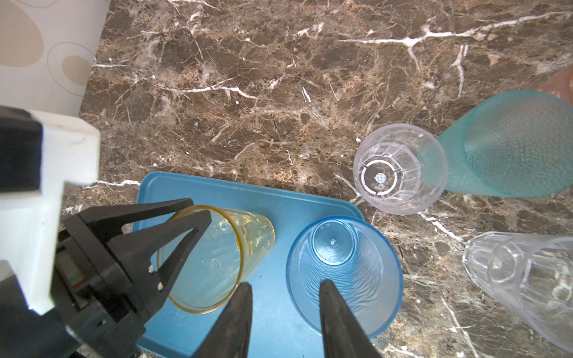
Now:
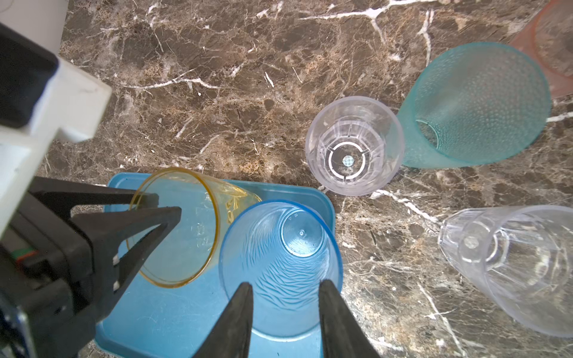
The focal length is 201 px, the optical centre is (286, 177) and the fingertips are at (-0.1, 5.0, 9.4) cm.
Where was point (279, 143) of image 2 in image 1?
[313, 156]
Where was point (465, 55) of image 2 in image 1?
[509, 99]
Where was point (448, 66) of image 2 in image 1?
[492, 106]
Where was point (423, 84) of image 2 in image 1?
[467, 119]
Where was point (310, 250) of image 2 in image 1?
[340, 259]
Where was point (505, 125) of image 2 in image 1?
[541, 162]
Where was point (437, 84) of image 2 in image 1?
[479, 119]
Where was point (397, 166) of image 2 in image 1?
[439, 191]
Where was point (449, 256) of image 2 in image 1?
[473, 274]
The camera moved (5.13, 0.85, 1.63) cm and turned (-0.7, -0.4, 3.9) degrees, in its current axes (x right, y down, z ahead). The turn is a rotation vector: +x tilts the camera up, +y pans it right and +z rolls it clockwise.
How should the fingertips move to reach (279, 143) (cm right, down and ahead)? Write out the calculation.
Match in image 1: (313, 156)
Lens distortion: small
With the camera's turn undone = (313, 156) rotated by (0.7, 0.4, -3.9) degrees = (313, 152)
Shift in x = 313 - 279 = 34 px
Pixels from centre = 313 - 286 = 27 px
Depth = (focal length * move right - pixels from centre * move ahead) / shift = (201 * 5.13 - 27 * 1.63) / 34 = (1031.13 - 44.01) / 34 = 987.12 / 34 = 29.0 cm
Right of the camera: about -1.0 cm
Down from the camera: about -4.5 cm
From the fingertips = (right, down, depth) - fingertips = (-1.0, -4.5, 29.0) - (-0.1, 5.0, 9.4) = (-0.9, -9.5, 19.6) cm
Between the fingers? no
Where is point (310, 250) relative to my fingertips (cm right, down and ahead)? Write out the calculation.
Match in image 1: (340, 259)
Lens distortion: small
With the camera's turn undone = (340, 259) rotated by (0.7, 0.4, -3.9) degrees = (347, 252)
Shift in x = 347 - 310 = 37 px
Pixels from centre = 347 - 286 = 61 px
Depth = (focal length * move right - pixels from centre * move ahead) / shift = (201 * 5.13 - 61 * 1.63) / 37 = (1031.13 - 99.43) / 37 = 931.7 / 37 = 25.2 cm
Right of the camera: about 3.0 cm
Down from the camera: about 8.6 cm
From the fingertips = (right, down, depth) - fingertips = (3.0, 8.6, 25.2) - (-0.1, 5.0, 9.4) = (3.1, 3.6, 15.8) cm
Between the fingers? no
